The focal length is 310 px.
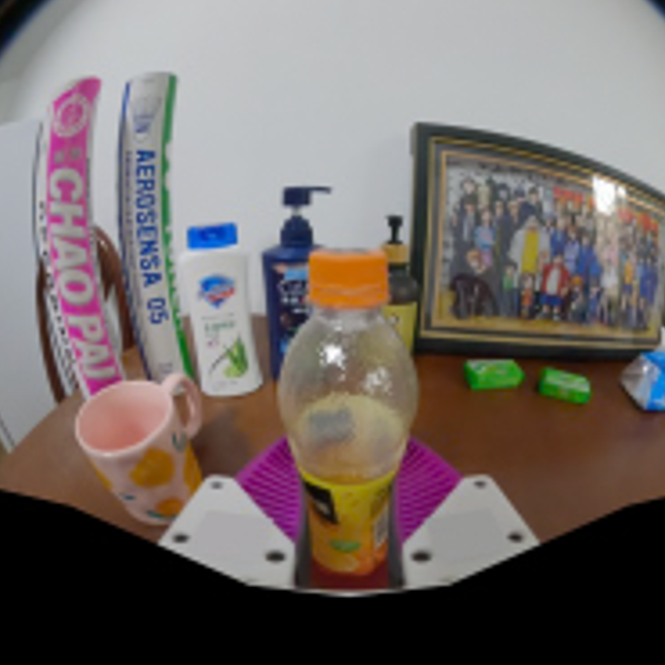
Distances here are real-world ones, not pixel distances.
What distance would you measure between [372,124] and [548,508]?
577mm

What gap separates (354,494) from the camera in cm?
10.4

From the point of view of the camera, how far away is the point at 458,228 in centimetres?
42.3

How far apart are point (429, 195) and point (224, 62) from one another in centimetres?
48.6

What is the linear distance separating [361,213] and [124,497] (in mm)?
512

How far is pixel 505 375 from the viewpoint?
0.382 m

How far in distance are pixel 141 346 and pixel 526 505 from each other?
0.448m

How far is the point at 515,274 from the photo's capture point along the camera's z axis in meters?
0.422

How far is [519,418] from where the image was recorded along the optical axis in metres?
0.325

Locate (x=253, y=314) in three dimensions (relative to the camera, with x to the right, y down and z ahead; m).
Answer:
(-0.163, -0.035, 0.631)

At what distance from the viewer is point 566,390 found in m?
0.337

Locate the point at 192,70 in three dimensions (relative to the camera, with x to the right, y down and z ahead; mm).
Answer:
(-306, -532, 419)

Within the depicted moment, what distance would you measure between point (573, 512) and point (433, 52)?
674 mm

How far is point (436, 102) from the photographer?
39.4 cm

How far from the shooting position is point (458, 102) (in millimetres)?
385

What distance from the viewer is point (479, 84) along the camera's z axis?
1.175 feet

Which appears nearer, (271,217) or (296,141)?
(296,141)

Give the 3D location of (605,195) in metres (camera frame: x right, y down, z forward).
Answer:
(0.466, -0.225, 0.336)

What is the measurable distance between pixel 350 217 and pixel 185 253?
29.8cm

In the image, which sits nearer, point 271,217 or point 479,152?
point 479,152

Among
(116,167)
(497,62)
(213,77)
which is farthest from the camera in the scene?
(213,77)

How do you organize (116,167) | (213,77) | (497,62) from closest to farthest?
(116,167), (497,62), (213,77)
